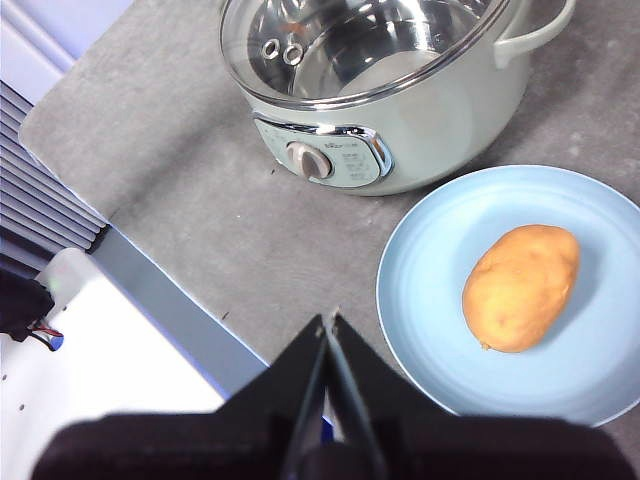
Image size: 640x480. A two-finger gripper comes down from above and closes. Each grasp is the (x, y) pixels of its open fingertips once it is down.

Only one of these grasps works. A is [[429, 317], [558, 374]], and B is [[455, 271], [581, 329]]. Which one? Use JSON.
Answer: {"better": "B", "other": "slips"}

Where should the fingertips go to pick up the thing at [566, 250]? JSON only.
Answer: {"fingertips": [[470, 257], [576, 325]]}

